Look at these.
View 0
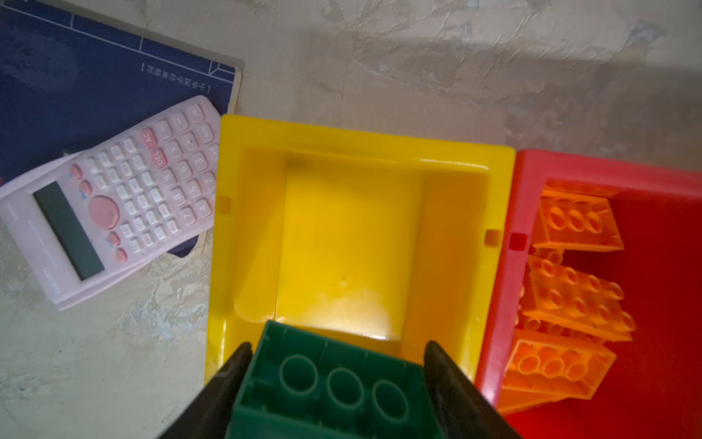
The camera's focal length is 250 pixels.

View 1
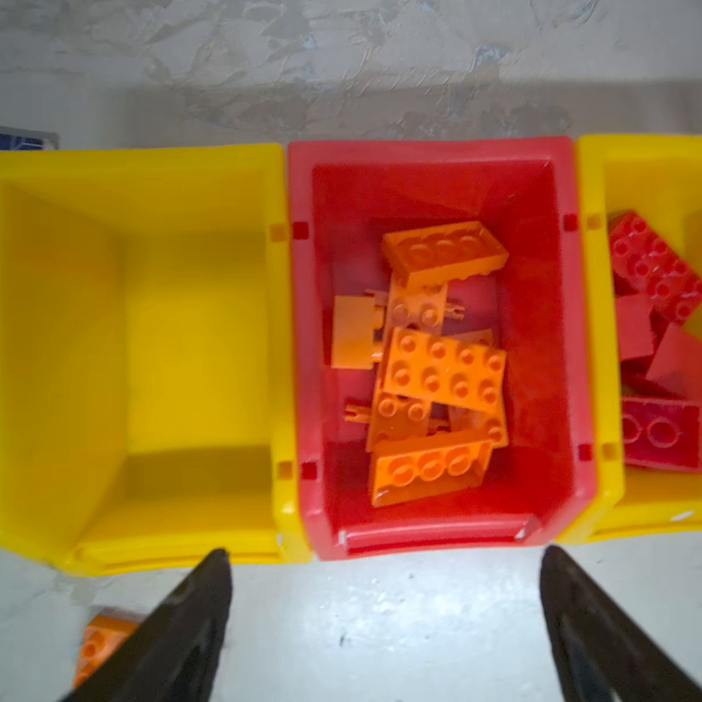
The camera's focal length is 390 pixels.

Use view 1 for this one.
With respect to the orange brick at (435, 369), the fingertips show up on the left side of the frame.
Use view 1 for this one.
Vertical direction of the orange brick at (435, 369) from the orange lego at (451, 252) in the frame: down
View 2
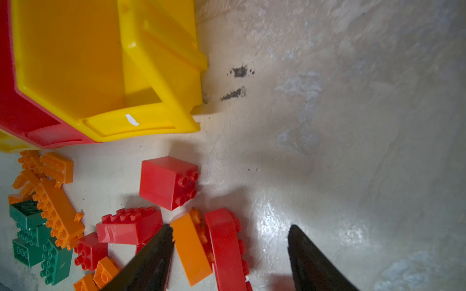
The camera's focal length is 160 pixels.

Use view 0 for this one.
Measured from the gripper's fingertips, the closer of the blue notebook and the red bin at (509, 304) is the red bin.
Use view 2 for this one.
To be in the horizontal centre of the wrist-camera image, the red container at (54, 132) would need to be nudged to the right.
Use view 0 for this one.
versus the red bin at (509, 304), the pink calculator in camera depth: farther
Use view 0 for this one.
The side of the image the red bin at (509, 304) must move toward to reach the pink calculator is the left.
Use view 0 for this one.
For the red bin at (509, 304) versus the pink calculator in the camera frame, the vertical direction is down.
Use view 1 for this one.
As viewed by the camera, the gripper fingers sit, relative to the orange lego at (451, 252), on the left.
